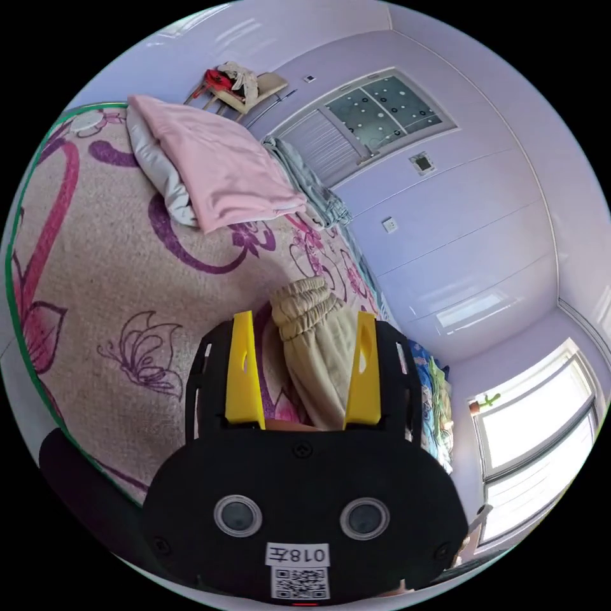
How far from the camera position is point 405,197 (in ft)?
3.774

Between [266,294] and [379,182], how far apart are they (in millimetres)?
1520

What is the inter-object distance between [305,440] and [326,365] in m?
0.132

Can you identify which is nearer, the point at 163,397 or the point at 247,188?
the point at 163,397

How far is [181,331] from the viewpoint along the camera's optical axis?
124mm

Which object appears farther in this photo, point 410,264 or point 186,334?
point 410,264

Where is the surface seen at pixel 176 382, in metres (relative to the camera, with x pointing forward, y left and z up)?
(0.107, 0.099, -0.053)

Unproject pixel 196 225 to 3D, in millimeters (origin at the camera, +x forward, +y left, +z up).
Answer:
(159, 121, 93)

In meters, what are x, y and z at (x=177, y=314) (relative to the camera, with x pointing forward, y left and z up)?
(0.126, 0.108, -0.002)

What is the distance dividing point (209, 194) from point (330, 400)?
0.254 metres

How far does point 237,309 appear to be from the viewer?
183 millimetres

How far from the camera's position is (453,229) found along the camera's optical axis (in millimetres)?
1107

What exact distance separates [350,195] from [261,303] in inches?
58.77

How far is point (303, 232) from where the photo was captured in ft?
1.519

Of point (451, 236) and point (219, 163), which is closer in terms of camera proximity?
point (219, 163)

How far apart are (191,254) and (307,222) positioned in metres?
0.403

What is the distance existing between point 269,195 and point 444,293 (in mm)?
1711

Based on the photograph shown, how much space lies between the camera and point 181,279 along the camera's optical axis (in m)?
0.135

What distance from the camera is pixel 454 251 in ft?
3.863

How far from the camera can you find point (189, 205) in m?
0.139

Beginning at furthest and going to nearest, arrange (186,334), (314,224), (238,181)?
1. (314,224)
2. (238,181)
3. (186,334)

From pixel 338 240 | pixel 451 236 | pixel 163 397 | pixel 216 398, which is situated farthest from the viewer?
pixel 451 236

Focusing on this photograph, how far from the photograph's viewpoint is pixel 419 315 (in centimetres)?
153.1
